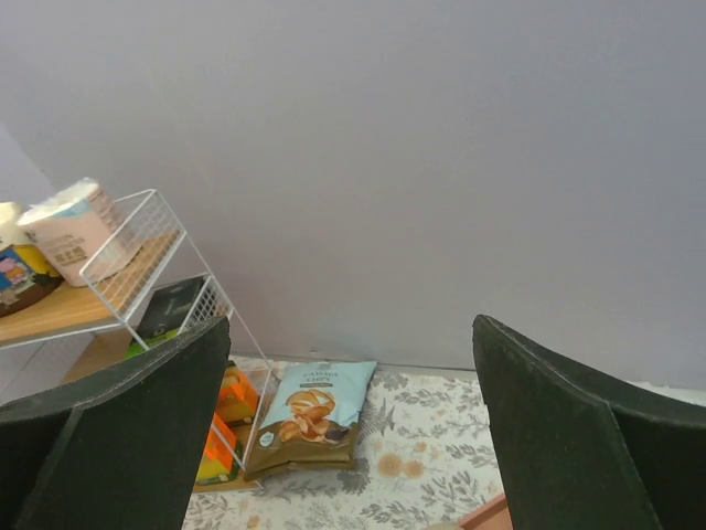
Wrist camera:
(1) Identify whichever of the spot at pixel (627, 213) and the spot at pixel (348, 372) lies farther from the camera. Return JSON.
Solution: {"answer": "spot at pixel (348, 372)"}
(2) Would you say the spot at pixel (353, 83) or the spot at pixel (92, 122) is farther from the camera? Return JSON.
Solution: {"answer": "spot at pixel (92, 122)"}
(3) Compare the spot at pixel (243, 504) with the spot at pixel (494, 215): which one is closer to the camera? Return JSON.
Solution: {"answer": "spot at pixel (494, 215)"}
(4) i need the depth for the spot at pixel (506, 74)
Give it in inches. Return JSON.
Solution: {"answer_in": 18.4}
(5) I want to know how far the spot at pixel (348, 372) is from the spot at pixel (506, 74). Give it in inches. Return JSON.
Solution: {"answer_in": 22.1}
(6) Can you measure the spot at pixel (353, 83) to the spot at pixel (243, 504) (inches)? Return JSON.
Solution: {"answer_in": 26.7}
